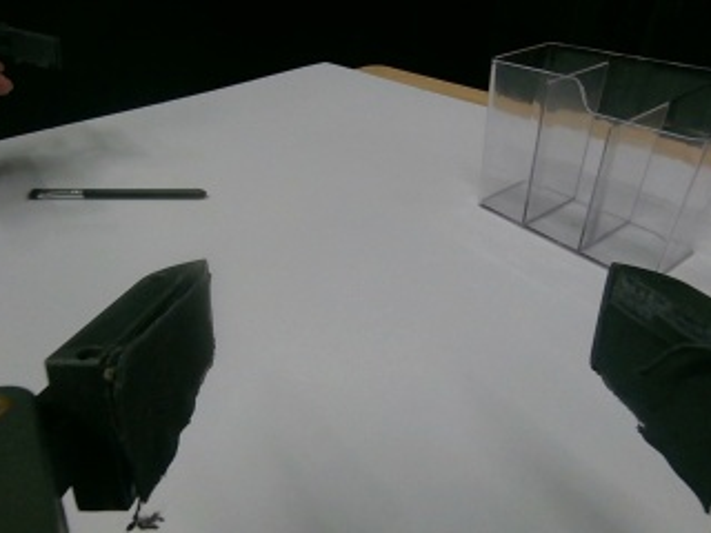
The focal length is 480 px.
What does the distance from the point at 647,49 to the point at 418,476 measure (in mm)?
1628

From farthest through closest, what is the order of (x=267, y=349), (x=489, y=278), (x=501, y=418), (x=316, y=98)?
1. (x=316, y=98)
2. (x=489, y=278)
3. (x=267, y=349)
4. (x=501, y=418)

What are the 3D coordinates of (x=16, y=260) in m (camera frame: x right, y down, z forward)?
(-0.228, -0.004, 0.323)

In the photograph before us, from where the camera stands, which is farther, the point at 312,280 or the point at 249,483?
the point at 312,280

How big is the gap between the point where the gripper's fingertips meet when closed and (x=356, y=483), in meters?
0.107

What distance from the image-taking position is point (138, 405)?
0.071 metres

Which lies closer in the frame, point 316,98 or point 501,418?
point 501,418

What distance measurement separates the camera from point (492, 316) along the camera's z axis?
25.6 centimetres

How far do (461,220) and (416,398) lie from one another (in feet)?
0.513

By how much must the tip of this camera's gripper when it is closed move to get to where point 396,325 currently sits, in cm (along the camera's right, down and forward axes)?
(1.3, 2.4, 14.2)

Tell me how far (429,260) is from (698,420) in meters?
0.235

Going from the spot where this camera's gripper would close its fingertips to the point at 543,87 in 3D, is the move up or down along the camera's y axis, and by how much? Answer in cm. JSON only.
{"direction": "up", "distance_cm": 10.6}

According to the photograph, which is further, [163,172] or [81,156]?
[81,156]

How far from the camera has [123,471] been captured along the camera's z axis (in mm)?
70

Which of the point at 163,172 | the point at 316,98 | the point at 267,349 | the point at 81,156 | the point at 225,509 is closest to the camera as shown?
the point at 225,509

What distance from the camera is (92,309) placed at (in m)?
0.277

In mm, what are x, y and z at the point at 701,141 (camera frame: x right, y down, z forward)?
(159, -58, 220)

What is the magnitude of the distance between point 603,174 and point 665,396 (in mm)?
222

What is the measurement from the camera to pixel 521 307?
0.260 m

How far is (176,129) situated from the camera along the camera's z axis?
1.663 feet

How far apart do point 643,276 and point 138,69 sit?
1296 millimetres

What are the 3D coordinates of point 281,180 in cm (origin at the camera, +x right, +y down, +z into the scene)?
(-6.1, -7.1, 40.0)

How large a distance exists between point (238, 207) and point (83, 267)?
11.3cm

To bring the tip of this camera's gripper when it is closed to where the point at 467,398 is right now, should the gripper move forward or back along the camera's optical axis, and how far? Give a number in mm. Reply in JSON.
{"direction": "forward", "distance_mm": 102}

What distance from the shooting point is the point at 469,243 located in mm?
312

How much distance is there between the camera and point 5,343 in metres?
0.259

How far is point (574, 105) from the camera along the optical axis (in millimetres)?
259
